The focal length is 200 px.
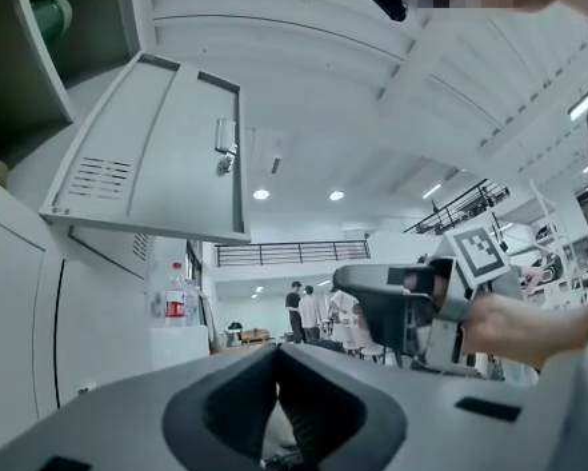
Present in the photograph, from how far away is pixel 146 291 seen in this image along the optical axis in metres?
0.37

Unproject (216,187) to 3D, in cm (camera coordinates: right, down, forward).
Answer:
(-11.2, -7.2, 27.8)

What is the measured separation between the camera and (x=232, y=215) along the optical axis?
0.899 ft

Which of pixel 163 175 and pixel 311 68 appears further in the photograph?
pixel 311 68

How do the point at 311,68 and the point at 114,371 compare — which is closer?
the point at 114,371

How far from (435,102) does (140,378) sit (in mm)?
2506

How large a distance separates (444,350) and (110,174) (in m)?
0.42

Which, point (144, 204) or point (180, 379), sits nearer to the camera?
point (180, 379)

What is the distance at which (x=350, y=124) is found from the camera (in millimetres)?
1741

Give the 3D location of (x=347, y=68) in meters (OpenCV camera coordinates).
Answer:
(0.447, -1.321, 1.339)

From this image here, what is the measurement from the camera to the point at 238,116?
378 mm

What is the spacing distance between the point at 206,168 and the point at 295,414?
307 millimetres

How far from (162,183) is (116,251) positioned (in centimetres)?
16.4

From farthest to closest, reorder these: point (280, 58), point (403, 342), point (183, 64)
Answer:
1. point (280, 58)
2. point (183, 64)
3. point (403, 342)

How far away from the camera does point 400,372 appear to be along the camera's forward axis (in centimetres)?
6.7

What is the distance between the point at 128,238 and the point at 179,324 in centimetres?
38.9

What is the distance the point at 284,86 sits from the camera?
1407mm

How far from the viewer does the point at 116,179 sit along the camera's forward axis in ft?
0.62

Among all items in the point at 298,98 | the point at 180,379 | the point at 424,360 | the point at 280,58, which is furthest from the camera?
the point at 298,98

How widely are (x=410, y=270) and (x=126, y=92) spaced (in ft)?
1.64

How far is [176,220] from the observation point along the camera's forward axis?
221 millimetres

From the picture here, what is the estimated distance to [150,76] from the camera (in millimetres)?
280

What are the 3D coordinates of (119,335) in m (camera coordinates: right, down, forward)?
(-0.280, 0.162, 0.235)
